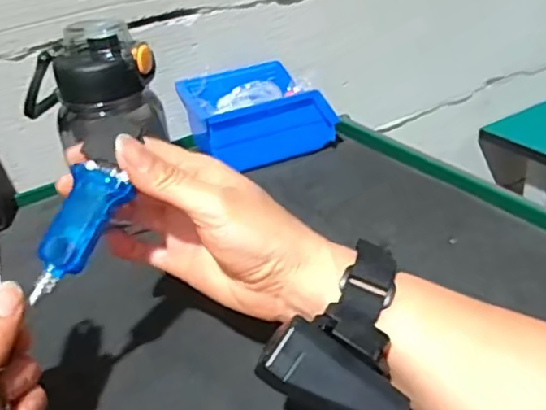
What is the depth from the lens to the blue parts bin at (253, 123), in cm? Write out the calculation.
Edge pixels: (192, 135), (324, 96)
Actual size across the view ~ 14.1 cm
Size in the image = sqrt((324 - 192)**2 + (135 - 96)**2) = 138 px
Focal length ~ 620 px
Depth = focal length * actual size / size in the image = 620 * 14.1 / 138 = 63.3 cm
